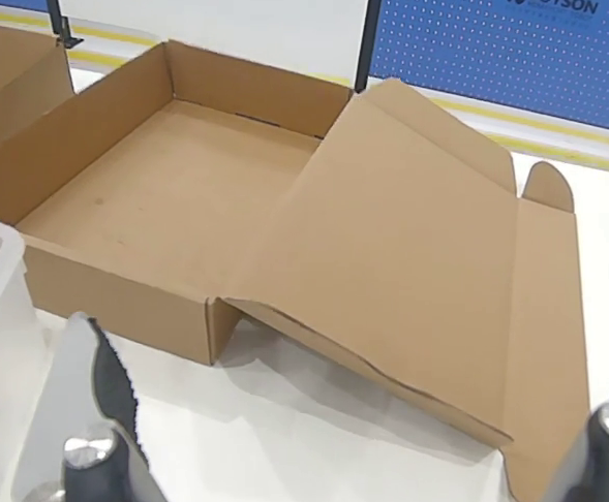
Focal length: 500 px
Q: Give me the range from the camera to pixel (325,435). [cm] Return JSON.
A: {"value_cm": 30.7}
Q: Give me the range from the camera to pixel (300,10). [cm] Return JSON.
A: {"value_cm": 230.6}
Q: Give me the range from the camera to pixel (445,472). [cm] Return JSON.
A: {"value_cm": 29.2}
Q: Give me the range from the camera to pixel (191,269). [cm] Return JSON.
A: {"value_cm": 40.2}
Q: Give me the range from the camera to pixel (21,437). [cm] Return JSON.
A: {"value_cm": 30.1}
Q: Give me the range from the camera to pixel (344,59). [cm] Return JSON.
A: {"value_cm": 240.6}
